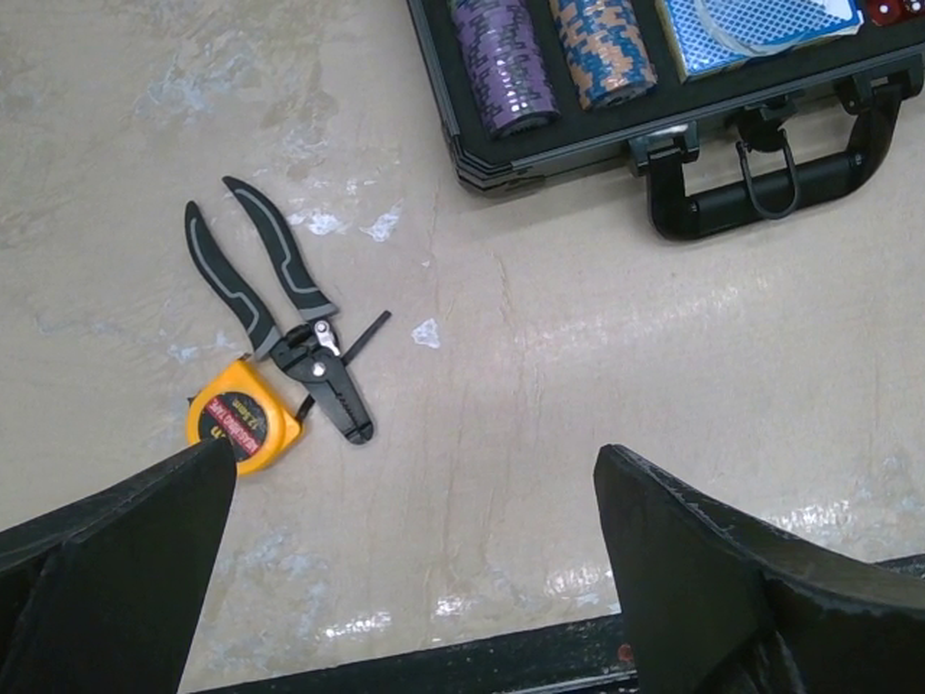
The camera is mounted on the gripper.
Counting only the direction the gripper points, the yellow tape measure is ahead of the jaw tips by 0.13 metres.
The lateral shift required before the jaws line up with the yellow tape measure is 0.11 metres to the left.
